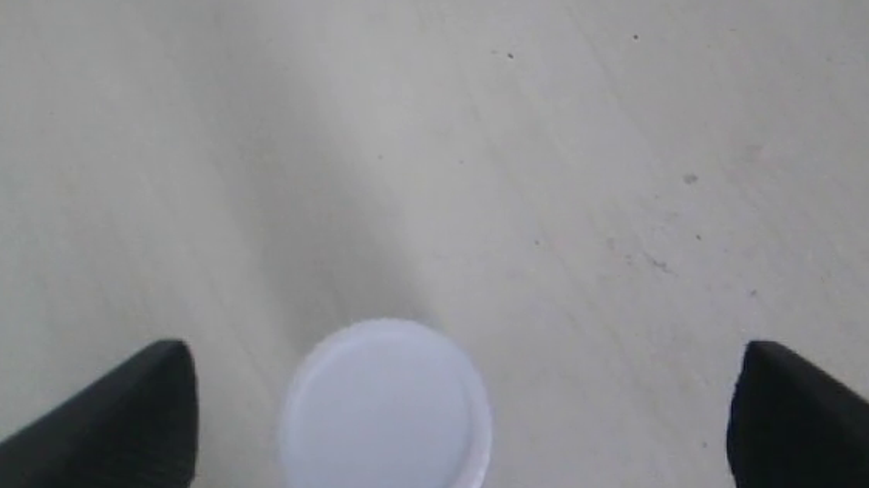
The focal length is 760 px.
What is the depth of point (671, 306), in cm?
20.8
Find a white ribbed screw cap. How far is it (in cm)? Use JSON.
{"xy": [387, 430], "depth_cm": 12.5}
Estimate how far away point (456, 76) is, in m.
0.235
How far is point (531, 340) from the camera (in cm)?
20.4
